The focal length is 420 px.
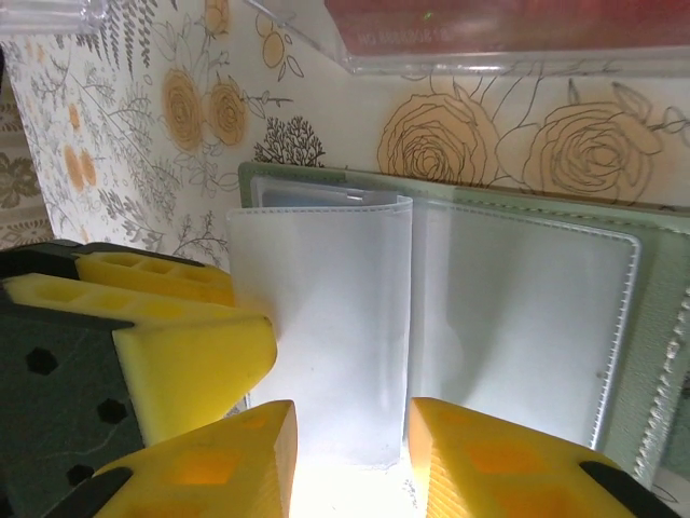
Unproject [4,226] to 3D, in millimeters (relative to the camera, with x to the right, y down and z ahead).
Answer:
(-414, -39, 502)

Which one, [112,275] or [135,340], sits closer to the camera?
[135,340]

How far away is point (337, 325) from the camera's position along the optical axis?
0.123 m

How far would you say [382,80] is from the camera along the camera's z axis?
4.97 inches

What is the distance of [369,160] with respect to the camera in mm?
139

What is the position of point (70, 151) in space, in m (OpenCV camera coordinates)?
(-0.238, -0.092, 0.357)

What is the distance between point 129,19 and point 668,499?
0.967 ft

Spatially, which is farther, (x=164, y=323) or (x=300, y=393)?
(x=300, y=393)

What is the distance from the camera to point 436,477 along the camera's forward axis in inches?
2.70

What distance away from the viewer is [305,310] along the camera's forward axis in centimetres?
12.0

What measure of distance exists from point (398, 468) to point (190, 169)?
0.578 feet

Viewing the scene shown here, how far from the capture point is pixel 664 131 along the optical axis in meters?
0.085

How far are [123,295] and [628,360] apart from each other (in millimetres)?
122

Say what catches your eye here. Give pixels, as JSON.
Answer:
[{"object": "clear leaf", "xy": [323, 324]}]

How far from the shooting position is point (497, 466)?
6.7 centimetres

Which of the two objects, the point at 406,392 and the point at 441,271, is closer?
the point at 441,271

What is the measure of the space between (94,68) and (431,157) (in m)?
0.261

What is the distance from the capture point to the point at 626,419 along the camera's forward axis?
9.8 centimetres
